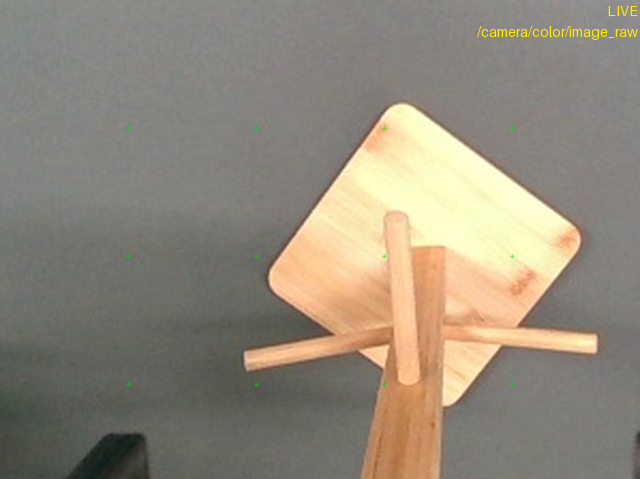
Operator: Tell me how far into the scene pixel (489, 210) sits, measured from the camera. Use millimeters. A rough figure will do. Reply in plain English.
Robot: Relative to the camera, pixel (489, 210) sits at a depth of 560 mm.
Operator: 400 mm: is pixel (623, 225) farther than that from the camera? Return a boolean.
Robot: true
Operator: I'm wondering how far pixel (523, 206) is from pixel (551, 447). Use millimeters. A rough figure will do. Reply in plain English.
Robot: In the real scene, pixel (551, 447) and pixel (523, 206) are separated by 185 mm, point to point.
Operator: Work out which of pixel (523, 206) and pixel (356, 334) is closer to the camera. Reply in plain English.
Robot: Between pixel (356, 334) and pixel (523, 206), the nearer to the camera turns out to be pixel (356, 334).
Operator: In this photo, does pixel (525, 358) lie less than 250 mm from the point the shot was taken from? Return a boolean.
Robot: false
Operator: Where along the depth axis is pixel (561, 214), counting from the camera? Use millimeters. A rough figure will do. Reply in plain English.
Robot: The distance between the camera and pixel (561, 214) comes out to 561 mm.
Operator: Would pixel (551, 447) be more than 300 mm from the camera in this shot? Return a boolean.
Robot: true
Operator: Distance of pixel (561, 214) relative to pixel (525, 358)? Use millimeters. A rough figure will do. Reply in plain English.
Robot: Measured point to point, pixel (525, 358) and pixel (561, 214) are 109 mm apart.
